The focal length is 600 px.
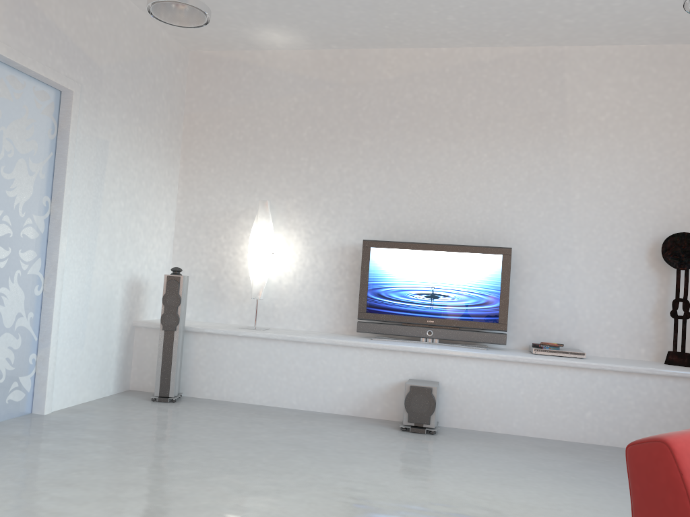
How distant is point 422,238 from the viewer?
18.9 feet

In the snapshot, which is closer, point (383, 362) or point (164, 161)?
point (383, 362)

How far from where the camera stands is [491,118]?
18.6 ft

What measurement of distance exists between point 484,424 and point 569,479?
120cm

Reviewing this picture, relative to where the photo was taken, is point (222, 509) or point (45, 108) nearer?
point (222, 509)

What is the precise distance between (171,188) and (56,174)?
1658mm

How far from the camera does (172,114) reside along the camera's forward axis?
20.1 feet

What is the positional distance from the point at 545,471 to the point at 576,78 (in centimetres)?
357

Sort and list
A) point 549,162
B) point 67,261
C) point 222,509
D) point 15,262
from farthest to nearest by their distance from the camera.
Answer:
1. point 549,162
2. point 67,261
3. point 15,262
4. point 222,509

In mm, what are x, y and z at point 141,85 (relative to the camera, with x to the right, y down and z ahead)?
(-1881, -1600, 5533)

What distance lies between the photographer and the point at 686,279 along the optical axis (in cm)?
504

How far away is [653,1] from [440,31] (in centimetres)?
173

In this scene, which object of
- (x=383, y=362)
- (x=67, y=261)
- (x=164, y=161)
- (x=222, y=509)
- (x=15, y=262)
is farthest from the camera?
(x=164, y=161)

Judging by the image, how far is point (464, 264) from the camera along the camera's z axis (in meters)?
5.42

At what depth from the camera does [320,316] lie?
19.4 ft

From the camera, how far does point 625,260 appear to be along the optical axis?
5367 mm

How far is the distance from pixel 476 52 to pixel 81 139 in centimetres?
365

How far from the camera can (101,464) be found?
136 inches

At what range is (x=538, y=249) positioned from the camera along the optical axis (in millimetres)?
5527

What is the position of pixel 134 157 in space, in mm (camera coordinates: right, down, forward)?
(-1932, -930, 5483)

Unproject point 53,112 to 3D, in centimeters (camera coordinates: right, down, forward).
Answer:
(-222, -111, 454)

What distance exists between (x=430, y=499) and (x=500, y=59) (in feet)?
13.7

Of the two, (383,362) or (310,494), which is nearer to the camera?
(310,494)
